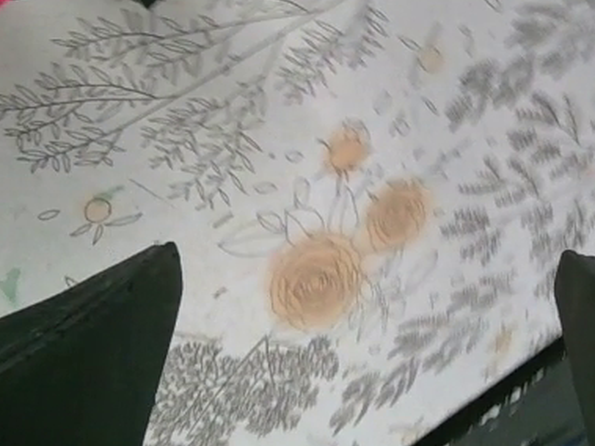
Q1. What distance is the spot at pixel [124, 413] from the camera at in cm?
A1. 12.2

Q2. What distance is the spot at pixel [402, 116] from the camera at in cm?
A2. 25.9

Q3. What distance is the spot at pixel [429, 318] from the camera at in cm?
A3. 30.1

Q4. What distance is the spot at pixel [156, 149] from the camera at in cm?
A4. 23.0

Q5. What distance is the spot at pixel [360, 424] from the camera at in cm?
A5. 30.8

